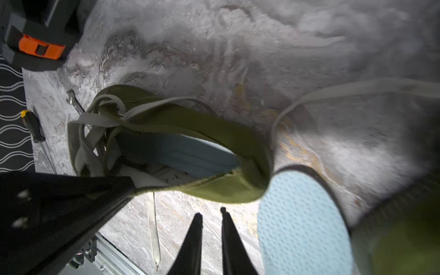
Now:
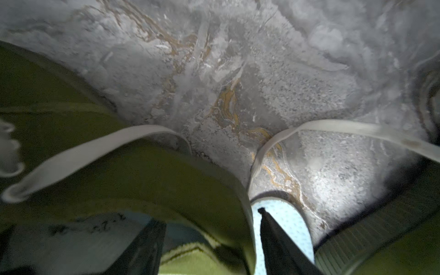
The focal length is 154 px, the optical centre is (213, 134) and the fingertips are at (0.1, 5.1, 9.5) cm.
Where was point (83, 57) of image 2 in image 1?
[155, 86]
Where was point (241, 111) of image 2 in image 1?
[251, 99]
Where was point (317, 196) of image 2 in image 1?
[342, 169]
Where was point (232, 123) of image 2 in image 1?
[245, 109]
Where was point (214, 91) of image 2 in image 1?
[229, 88]
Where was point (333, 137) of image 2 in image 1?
[345, 105]
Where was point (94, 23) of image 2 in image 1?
[159, 65]
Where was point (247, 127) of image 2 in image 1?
[258, 111]
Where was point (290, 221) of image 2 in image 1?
[312, 193]
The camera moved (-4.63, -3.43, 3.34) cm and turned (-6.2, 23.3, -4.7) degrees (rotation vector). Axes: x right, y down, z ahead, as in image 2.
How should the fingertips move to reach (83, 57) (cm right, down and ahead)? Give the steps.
Match in image 1: (155, 86)
Lens distortion: small, but non-square pixels can throw off triangulation
Depth by eye ≈ 12.8 cm
Right of the camera ≈ -10.8 cm
Down from the camera ≈ -6.0 cm
From the fingertips = (right, down, depth) − fingertips = (-10.8, -6.0, 12.8) − (0.1, 5.1, 9.5) = (-10.9, -11.1, 3.3) cm
Would the fingertips close on that exact spot? no
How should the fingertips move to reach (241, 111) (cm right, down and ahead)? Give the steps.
Match in image 1: (251, 99)
Lens distortion: small
With the camera's turn undone = (251, 99) rotated by (6.2, -23.3, 4.7) degrees = (191, 82)
Disparity in x = 191 − 241 = -50 px
Pixels from centre = 191 − 213 = -22 px
Depth = (focal length × move right − pixels from centre × move ahead) ÷ disparity = (154 × (-4.63) − (-22) × 3.34) ÷ (-50) = (-713.02 − (-73.48)) ÷ (-50) = -639.54 ÷ (-50) = 12.8 cm
Right of the camera = (x − centre x) × depth ÷ focal length = (241 − 213) × 12.8 ÷ 154 = 2.3 cm
Down from the camera = (y − centre y) × depth ÷ focal length = (111 − 134) × 12.8 ÷ 154 = -1.9 cm
From the fingertips = (right, down, depth) − fingertips = (2.3, -1.9, 12.8) − (0.1, 5.1, 9.5) = (2.2, -7.0, 3.3) cm
Would the fingertips close on that exact spot? no
